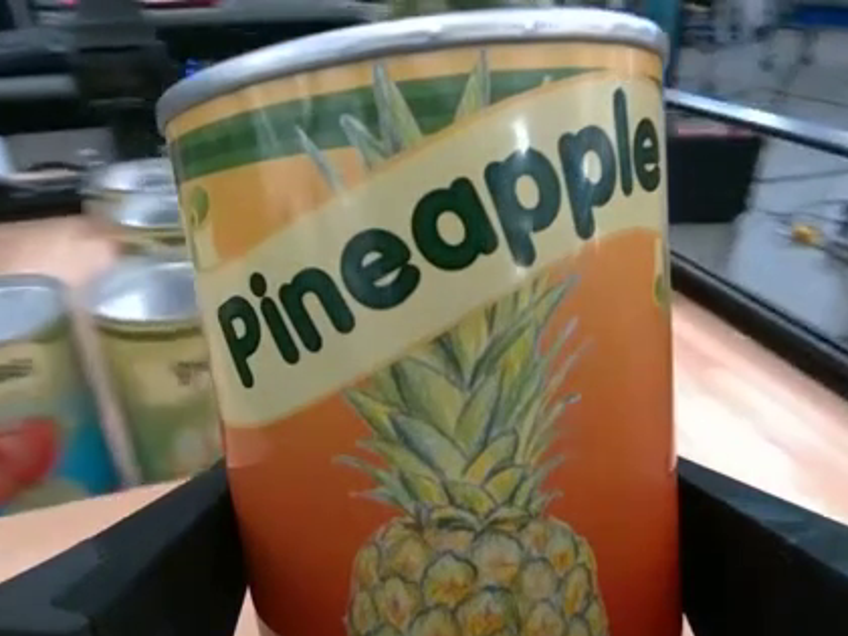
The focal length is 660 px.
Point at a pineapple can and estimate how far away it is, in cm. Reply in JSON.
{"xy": [445, 384], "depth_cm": 7.1}
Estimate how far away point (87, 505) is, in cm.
23.3
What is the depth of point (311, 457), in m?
0.08
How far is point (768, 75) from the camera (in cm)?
442.3
